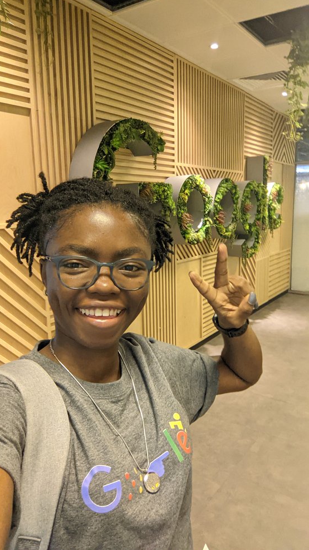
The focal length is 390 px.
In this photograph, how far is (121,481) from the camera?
869 mm

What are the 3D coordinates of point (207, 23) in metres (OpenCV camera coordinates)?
(0.45, -2.14, 3.28)

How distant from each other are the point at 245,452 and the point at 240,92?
4.63 metres

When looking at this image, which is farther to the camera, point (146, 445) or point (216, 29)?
point (216, 29)

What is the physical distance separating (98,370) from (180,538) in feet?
1.68

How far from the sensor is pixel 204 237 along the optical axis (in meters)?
4.10

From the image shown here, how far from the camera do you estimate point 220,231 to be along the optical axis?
451 cm

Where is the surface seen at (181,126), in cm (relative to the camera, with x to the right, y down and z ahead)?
(29, -162, 422)

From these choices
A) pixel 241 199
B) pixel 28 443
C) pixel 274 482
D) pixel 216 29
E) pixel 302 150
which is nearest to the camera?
pixel 28 443

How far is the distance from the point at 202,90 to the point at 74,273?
424cm

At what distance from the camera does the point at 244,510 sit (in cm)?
241

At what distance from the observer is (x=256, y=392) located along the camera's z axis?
3.89m

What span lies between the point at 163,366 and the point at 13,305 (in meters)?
1.75

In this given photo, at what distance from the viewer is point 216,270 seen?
1.35 meters

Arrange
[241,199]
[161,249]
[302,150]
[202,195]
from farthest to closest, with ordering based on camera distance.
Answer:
[302,150]
[241,199]
[202,195]
[161,249]

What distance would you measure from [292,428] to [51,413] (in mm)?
2965

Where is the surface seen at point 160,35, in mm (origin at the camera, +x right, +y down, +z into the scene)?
(51, -2185, 3523)

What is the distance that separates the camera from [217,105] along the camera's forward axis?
4893 millimetres

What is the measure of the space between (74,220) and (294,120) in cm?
325

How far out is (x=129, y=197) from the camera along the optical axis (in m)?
1.15

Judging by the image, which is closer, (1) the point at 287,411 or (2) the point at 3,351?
(2) the point at 3,351

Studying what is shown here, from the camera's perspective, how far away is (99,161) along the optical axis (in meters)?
2.81

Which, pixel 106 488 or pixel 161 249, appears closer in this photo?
pixel 106 488
